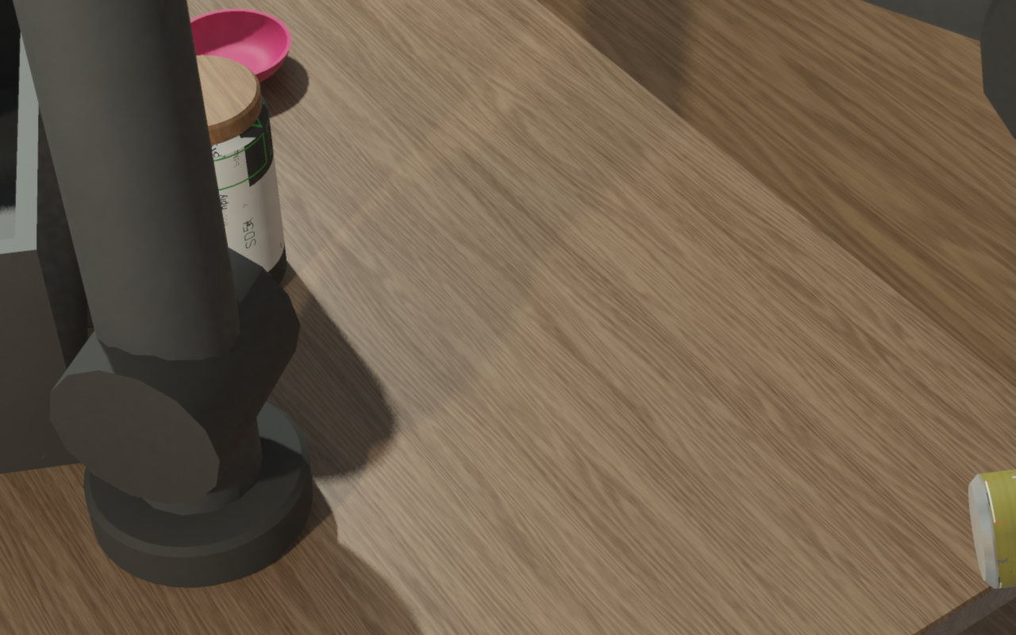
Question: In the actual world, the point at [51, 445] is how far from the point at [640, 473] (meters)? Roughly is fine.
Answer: 0.35

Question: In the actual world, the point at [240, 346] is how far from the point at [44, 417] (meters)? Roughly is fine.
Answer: 0.17

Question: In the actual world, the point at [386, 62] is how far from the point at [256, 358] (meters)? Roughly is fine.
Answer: 0.47

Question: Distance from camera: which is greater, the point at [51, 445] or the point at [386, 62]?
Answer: point at [386, 62]

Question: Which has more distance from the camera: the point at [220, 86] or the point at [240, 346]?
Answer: point at [220, 86]

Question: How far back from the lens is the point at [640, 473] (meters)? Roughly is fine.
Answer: 1.05

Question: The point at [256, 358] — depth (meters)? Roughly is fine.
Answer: 0.94

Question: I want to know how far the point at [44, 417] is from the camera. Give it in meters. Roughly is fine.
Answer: 1.02

